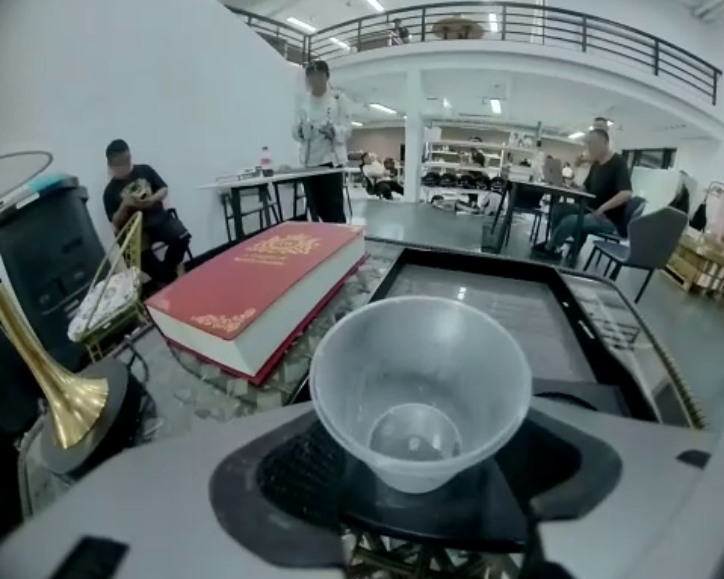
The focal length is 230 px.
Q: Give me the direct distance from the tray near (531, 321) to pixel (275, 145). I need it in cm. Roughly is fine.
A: 328 centimeters
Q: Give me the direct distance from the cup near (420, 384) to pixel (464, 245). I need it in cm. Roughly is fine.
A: 229 centimeters
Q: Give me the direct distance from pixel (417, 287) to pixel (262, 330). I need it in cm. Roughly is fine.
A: 18 centimeters
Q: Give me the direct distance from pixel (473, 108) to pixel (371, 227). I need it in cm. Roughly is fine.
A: 333 centimeters
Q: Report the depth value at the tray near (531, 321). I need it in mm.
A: 196 millimeters
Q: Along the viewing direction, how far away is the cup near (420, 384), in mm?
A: 93 millimeters
